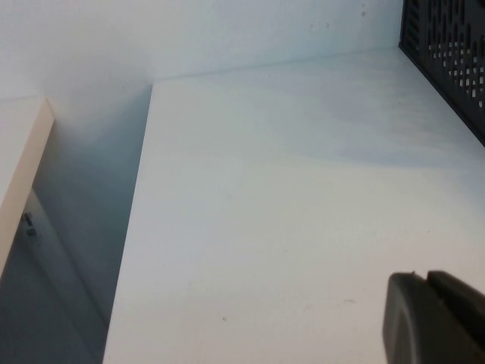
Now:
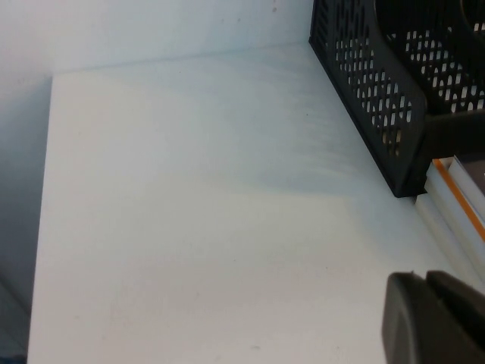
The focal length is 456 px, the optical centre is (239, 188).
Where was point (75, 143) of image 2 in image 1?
[170, 132]
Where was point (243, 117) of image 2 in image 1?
[332, 109]
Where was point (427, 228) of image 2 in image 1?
out of view
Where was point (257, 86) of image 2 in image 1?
[346, 84]
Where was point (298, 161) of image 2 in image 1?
[393, 142]
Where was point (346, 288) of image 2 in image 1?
[454, 252]
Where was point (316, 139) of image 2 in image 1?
[411, 124]
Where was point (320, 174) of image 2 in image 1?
[418, 152]
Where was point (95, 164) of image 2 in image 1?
[188, 148]
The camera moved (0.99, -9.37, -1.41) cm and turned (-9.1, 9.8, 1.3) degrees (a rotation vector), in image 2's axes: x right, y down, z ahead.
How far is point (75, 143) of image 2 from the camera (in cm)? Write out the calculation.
Same point in image 1: (170, 132)
Lens distortion: small
Without the rotation = (170, 132) rotated by (9.1, -9.8, -1.3) degrees = (81, 55)
Shift in y = 55 − 143 = -88 px
Pixels from centre = 55 − 188 = -133 px
Depth = (focal length × move down − pixels from centre × move ahead) / shift = (456 × (-9.37) − (-133) × (-1.41)) / (-88) = (-4272.72 − 187.53) / (-88) = -4460.25 / (-88) = 50.7 cm
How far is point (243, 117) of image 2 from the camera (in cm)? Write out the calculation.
Same point in image 1: (332, 109)
Lens distortion: small
Without the rotation = (332, 109) rotated by (9.1, -9.8, -1.3) degrees = (252, 33)
Shift in y = 33 − 117 = -84 px
Pixels from centre = 33 − 188 = -155 px
Depth = (focal length × move down − pixels from centre × move ahead) / shift = (456 × (-9.37) − (-155) × (-1.41)) / (-84) = (-4272.72 − 218.55) / (-84) = -4491.27 / (-84) = 53.5 cm
